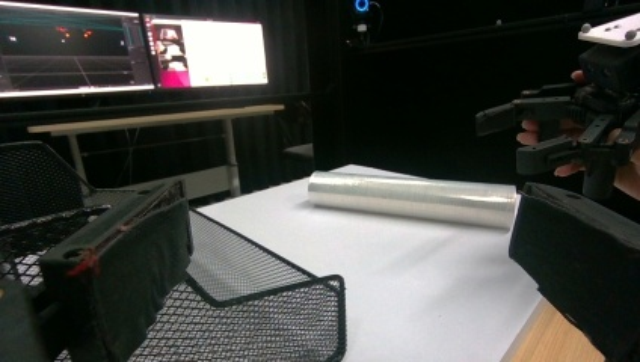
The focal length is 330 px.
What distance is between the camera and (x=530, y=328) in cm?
26.6

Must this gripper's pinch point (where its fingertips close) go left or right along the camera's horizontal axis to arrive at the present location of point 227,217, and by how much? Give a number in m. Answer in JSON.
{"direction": "left", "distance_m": 0.163}

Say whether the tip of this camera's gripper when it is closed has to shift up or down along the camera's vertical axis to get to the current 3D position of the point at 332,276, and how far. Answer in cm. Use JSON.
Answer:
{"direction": "down", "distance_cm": 5.6}

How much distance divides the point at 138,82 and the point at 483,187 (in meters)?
1.719

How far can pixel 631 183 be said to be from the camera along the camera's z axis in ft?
1.044

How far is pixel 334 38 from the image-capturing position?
4.509 ft

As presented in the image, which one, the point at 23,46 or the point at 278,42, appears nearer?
the point at 23,46

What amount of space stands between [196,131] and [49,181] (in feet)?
6.120

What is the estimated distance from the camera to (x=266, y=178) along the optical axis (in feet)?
8.077

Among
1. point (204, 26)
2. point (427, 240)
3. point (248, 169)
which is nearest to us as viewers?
point (427, 240)

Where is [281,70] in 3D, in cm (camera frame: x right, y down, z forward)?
(-28.6, -82.3, 241.9)

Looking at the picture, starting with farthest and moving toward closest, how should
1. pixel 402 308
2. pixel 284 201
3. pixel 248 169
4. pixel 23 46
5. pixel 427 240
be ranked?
pixel 248 169 → pixel 23 46 → pixel 284 201 → pixel 427 240 → pixel 402 308

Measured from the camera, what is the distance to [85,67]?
150.3 cm

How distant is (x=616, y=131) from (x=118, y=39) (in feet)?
6.179

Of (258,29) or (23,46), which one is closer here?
(23,46)

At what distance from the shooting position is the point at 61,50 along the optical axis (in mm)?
1444

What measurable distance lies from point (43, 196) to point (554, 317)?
0.496 m

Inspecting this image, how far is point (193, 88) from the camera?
1.749 meters

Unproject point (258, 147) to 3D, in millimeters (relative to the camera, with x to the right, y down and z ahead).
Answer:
(-444, -249, 2379)

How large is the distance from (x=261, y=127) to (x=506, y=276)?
7.138 feet

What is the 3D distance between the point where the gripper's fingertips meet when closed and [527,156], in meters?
0.220

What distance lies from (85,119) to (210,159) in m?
1.082

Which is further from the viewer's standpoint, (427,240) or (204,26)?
(204,26)

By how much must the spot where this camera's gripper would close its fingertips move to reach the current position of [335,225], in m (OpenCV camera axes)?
(0.014, 0.058, 0.374)

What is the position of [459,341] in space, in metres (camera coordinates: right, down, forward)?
(0.110, 0.127, 0.257)

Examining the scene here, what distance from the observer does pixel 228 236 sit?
33.5 cm

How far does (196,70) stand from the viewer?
1.731m
